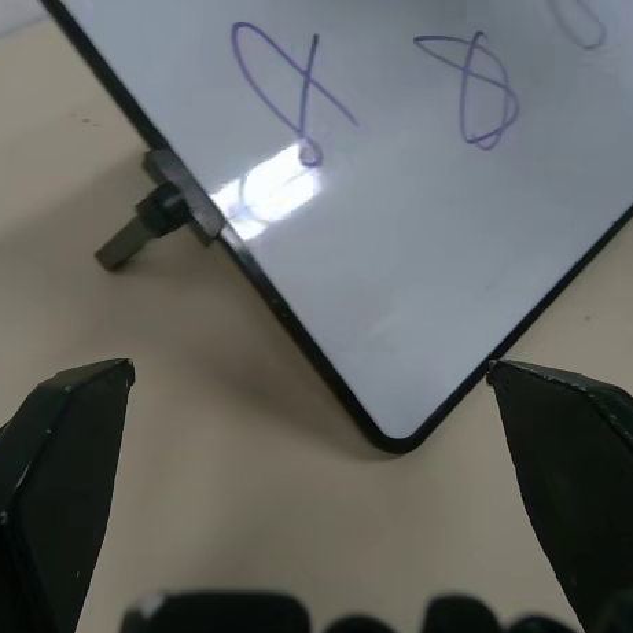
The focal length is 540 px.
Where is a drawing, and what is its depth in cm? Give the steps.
Pixel: (486, 140)
Opposite edges: (451, 37), (500, 136)
Size in pixels = √((500 - 451)² + (136 - 37)²) = 110 px
Physical size ≈ 4.4 cm
Depth = focal length × physical size / size in pixels = 540 × 4.4 / 110 = 21.6 cm
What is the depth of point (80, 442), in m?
0.076
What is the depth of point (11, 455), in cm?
6.5
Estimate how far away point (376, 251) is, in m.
0.182
